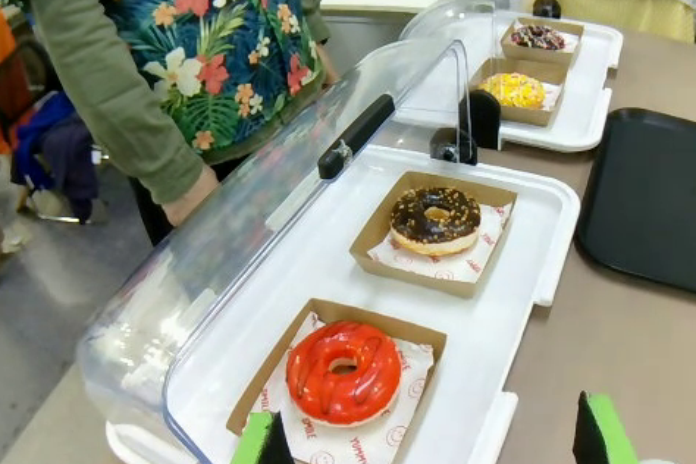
With the gripper opened to 2.3 inches, will the chocolate donut near 435,219 fit between the fingers?
Answer: no
distance camera the white paper liner near 359,454
[inches] Reply in plain English.
Answer: The white paper liner near 359,454 has a depth from the camera of 15.4 inches.
checking depth order, the chocolate donut near 435,219 or the red-glazed donut near 342,369 nearer the camera? Reply in plain English.
Answer: In the depth comparison of the chocolate donut near 435,219 and the red-glazed donut near 342,369, the closer one is the red-glazed donut.
the red-glazed donut near 342,369, width
[inches] Reply in plain English.
Answer: The red-glazed donut near 342,369 measures 3.7 inches across.
